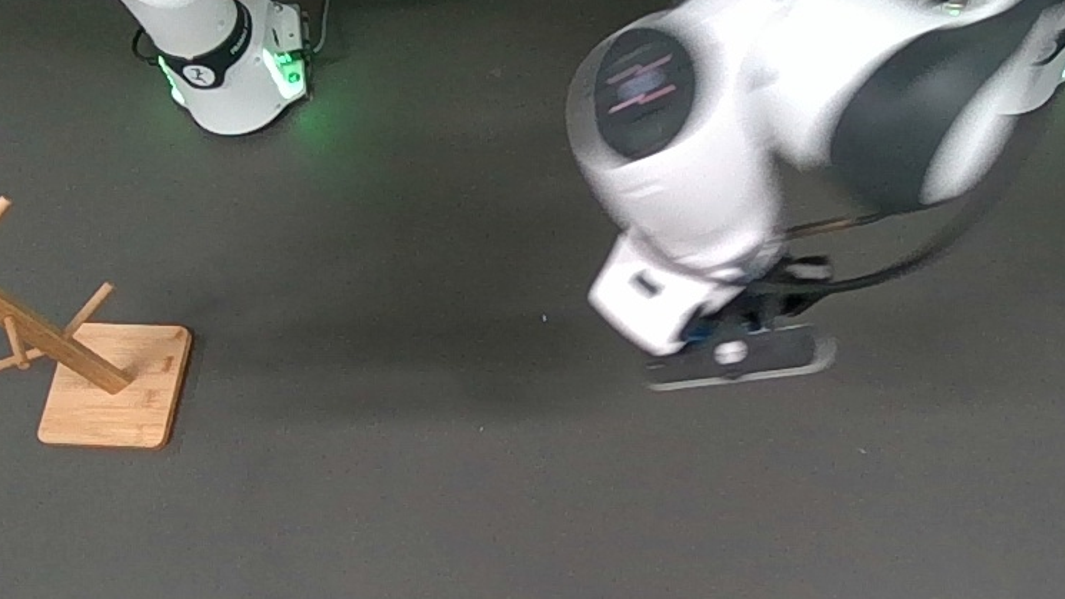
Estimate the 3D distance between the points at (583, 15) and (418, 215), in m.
0.377
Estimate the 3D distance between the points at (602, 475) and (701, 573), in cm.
15.8
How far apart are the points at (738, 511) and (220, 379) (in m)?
0.644
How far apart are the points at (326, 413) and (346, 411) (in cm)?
2.5
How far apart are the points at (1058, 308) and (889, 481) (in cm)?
31.0
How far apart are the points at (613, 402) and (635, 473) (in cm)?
9.2
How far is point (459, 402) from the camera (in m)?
1.121
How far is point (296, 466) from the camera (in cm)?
110.0
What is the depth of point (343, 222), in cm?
121.2
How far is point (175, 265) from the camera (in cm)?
119.9
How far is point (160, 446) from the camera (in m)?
1.109
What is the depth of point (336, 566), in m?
1.056
